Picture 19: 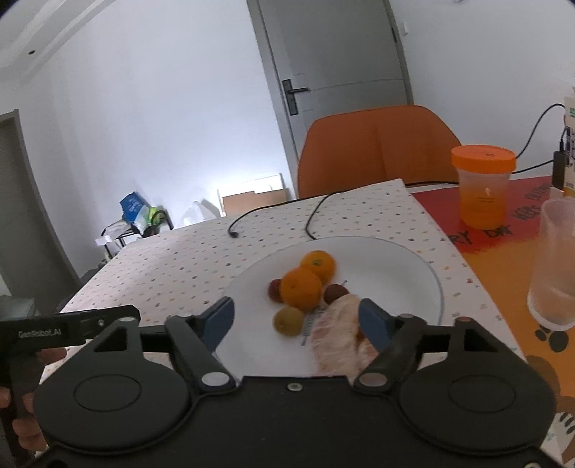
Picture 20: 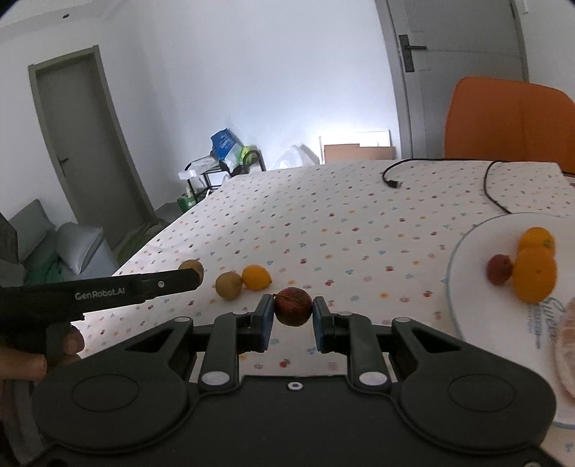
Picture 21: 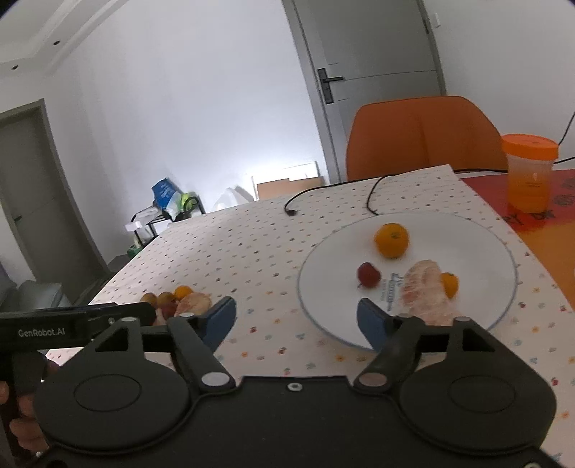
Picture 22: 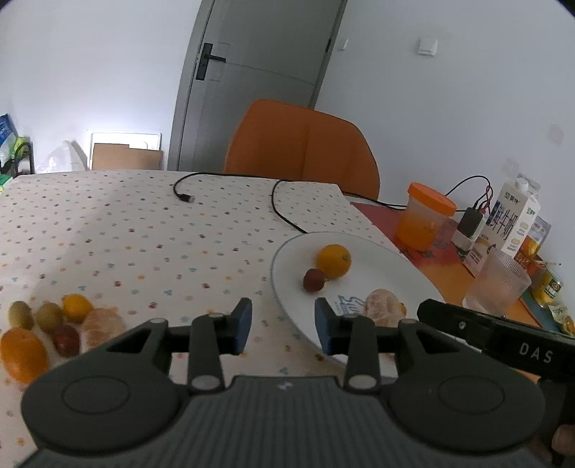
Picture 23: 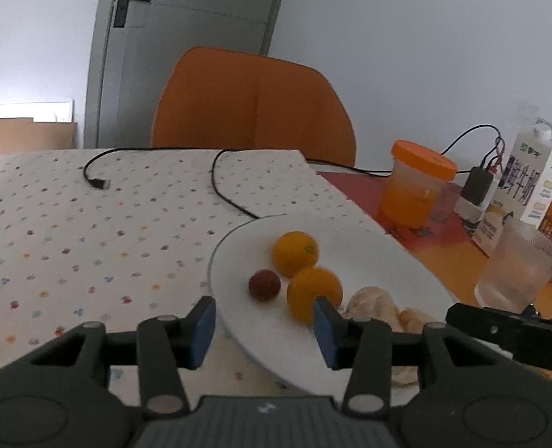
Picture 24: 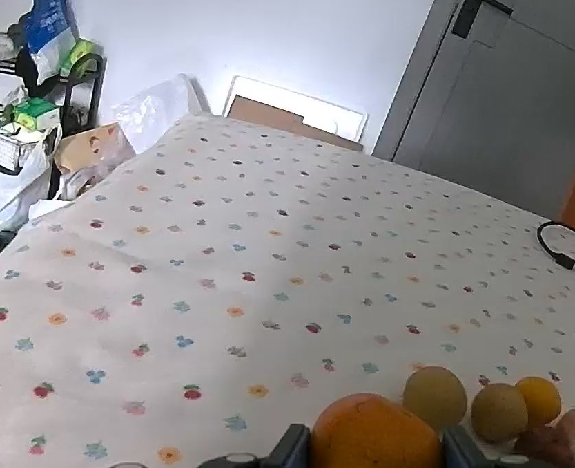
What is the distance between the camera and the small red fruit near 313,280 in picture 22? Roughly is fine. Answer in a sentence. The small red fruit near 313,280 in picture 22 sits about 26 centimeters away.
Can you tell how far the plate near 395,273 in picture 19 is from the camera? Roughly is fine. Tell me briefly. 25 centimeters or so.
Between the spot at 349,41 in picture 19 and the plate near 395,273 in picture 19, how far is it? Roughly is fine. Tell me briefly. approx 162 centimeters
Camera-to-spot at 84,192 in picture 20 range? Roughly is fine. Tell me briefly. 185 centimeters from the camera.
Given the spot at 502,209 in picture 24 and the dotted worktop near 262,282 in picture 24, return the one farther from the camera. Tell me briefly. That's the spot at 502,209 in picture 24.
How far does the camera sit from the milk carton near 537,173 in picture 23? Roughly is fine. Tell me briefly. Approximately 37 centimeters.
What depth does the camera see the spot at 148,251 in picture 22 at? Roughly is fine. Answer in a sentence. The camera is 26 centimeters from the spot at 148,251 in picture 22.
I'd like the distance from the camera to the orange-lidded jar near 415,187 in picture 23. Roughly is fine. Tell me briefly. Maybe 44 centimeters.
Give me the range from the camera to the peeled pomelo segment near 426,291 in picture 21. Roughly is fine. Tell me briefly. Estimated at 20 centimeters.
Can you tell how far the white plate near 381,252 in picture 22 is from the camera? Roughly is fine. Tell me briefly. I'd say 33 centimeters.
